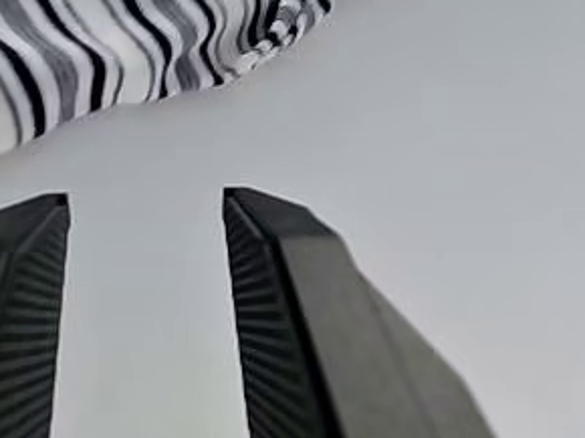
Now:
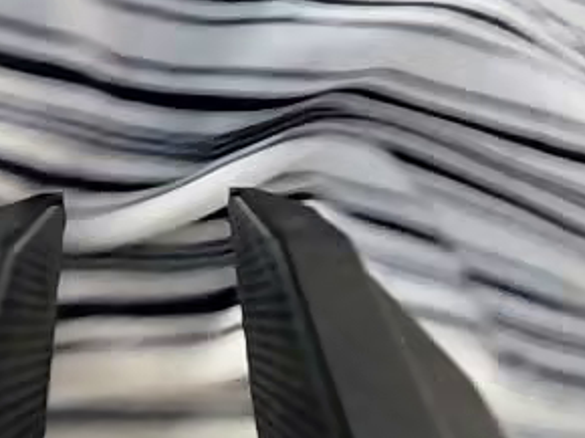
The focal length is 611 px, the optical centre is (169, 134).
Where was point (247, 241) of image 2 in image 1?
on the gripper
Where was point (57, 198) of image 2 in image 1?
on the gripper
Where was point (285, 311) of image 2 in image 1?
on the gripper
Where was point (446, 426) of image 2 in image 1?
on the gripper
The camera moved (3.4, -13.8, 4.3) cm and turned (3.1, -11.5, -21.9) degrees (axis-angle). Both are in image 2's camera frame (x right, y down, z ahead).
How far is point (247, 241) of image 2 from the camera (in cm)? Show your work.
Same point in image 1: it moves with the camera, so can't triangulate
Depth by eye ≈ 8.7 cm
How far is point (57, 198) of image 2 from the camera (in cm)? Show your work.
Same point in image 1: it moves with the camera, so can't triangulate
Depth by eye ≈ 8.7 cm
